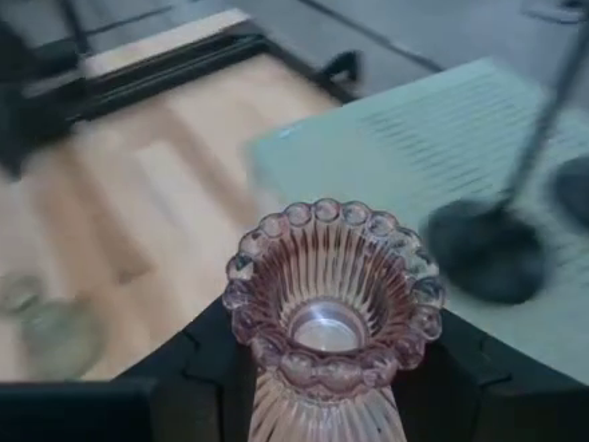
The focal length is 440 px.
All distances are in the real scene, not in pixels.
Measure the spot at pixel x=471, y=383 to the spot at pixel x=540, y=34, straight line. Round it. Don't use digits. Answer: two hundred ninety-two centimetres
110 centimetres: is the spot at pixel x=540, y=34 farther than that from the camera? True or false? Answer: true
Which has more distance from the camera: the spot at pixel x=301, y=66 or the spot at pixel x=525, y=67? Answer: the spot at pixel x=525, y=67
